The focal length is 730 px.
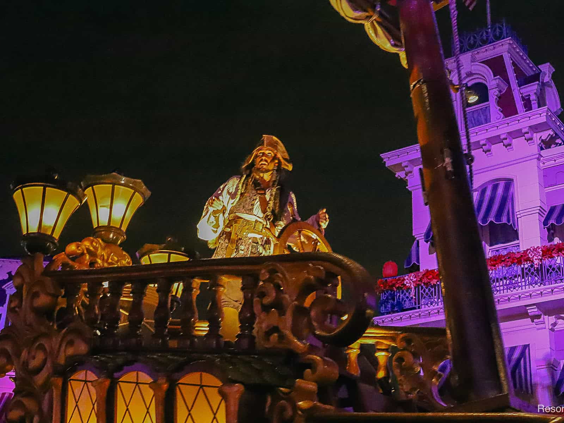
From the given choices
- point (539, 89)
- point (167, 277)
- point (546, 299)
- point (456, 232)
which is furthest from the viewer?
point (539, 89)

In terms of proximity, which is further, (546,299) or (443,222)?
(546,299)

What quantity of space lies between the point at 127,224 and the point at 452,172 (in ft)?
12.4

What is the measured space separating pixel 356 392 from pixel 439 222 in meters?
1.37

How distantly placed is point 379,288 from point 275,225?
13751 mm

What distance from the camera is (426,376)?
581cm

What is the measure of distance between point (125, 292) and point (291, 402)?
2788mm

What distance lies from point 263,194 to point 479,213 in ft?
44.0

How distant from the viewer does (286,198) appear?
7.04 m

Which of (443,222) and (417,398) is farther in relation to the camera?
(417,398)

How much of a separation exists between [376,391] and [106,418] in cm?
188

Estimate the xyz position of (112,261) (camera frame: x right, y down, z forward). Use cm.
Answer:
(-154, 46, 664)

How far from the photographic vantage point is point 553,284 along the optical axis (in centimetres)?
1718

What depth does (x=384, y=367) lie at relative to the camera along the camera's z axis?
19.4ft

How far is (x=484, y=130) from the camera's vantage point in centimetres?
1999

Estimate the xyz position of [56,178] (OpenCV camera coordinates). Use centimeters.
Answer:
(-173, -25, 561)

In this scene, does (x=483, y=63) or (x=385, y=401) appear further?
(x=483, y=63)

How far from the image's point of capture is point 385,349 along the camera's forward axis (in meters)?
5.93

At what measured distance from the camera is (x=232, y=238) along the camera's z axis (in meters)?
6.80

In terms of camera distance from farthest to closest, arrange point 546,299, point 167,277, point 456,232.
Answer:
point 546,299 → point 167,277 → point 456,232

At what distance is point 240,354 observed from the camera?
4571 mm

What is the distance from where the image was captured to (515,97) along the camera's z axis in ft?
66.4

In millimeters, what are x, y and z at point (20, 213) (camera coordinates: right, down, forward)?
(-2036, 12, 5699)
